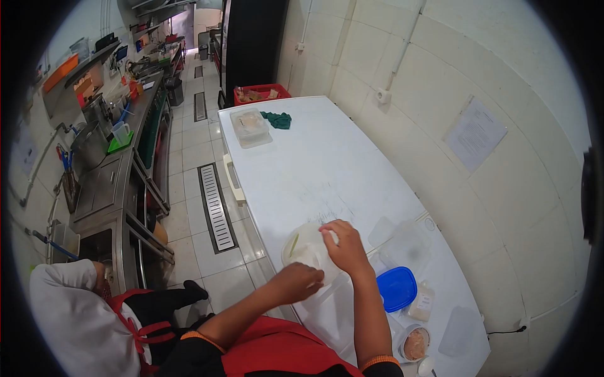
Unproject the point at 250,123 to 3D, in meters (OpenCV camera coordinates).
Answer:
(-0.269, -0.382, 0.937)

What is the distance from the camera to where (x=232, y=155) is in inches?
35.15

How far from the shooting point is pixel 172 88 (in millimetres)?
2475

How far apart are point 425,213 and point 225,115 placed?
1246 millimetres

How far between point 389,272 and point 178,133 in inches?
115.16

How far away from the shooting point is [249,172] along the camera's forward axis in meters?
0.83

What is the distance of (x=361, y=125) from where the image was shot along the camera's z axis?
125.8cm

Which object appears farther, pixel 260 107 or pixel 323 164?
pixel 260 107

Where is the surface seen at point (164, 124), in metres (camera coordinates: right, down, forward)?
(-1.852, -0.965, 1.974)

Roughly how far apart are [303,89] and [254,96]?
0.73m

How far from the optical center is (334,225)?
42.6 cm

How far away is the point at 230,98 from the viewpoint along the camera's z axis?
2.13 meters

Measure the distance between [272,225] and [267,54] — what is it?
2321 millimetres

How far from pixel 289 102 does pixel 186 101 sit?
9.269 ft

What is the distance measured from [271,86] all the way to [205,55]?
17.538 ft

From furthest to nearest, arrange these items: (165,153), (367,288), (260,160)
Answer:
(165,153)
(260,160)
(367,288)

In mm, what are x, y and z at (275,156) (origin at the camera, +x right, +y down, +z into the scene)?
(-127, -189, 900)

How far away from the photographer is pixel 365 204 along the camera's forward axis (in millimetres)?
834

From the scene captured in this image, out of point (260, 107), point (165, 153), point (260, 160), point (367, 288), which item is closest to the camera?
point (367, 288)

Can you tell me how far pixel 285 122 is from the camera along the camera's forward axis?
1.06 m

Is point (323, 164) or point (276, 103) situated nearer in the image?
point (323, 164)

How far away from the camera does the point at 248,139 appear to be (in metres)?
0.92
